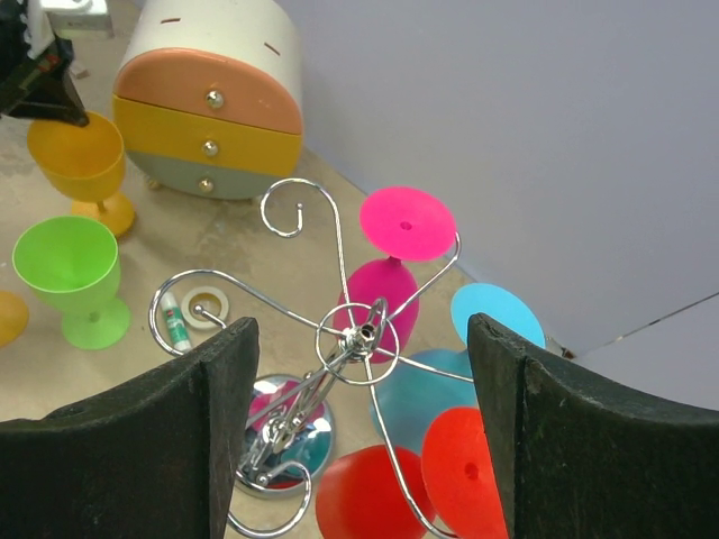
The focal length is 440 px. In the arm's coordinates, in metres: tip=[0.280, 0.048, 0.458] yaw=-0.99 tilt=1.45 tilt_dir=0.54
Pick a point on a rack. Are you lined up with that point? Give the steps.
Rack: at (357, 343)
Where the gripper would land if it went straight down: (238, 480)
Gap right in the picture ≈ 0.036 m
Gap up in the picture ≈ 0.044 m
Picture right, in the arm's axes = (cos(yaw), sin(yaw)) = (cos(-0.99), sin(-0.99)) = (0.549, -0.836)
Picture up, in the arm's axes = (-sin(yaw), cos(yaw)) = (0.836, 0.549)
Move = gap right × picture right + gap up × picture up = 0.036 × (0.549, -0.836) + 0.044 × (0.836, 0.549) = (0.057, -0.006) m
New position = tip + move = (0.280, 0.048) + (0.057, -0.006) = (0.337, 0.042) m
Distance to move = √(0.057² + (-0.006)²) = 0.057 m
Lined up (within 0.02 m)? 0.057 ≥ 0.02, so no
